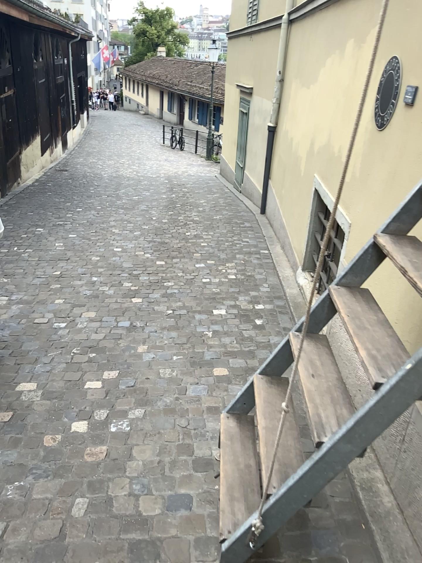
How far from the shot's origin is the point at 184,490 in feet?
6.10

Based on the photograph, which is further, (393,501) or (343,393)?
(393,501)

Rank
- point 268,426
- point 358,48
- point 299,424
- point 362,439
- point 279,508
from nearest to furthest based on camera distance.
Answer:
point 362,439 → point 279,508 → point 299,424 → point 268,426 → point 358,48

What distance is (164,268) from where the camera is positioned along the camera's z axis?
4.61 metres

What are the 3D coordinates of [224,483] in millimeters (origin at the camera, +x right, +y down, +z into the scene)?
(50, 739, 1658)

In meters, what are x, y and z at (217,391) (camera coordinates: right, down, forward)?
(0.04, 0.64, 2.56)

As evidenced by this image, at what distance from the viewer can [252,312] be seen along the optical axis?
365cm

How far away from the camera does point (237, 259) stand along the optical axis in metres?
4.90

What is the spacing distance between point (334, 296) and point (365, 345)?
259 mm

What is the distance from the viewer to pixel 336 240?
360 centimetres

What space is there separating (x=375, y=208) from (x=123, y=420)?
1618mm

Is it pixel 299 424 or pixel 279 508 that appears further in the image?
pixel 299 424

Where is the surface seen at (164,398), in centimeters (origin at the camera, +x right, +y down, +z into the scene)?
(-24, 65, 248)

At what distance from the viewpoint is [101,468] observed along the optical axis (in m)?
1.96

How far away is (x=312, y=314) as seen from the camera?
1771 millimetres

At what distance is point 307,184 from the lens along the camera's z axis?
447 cm

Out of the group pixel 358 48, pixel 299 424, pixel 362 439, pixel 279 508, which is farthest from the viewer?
pixel 358 48

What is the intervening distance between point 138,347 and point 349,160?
1.74 meters

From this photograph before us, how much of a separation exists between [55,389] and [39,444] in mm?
469

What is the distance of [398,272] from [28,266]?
12.2 feet

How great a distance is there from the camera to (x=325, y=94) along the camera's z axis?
382 centimetres

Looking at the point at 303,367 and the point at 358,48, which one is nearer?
the point at 303,367

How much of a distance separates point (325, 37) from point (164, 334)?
2.95 metres
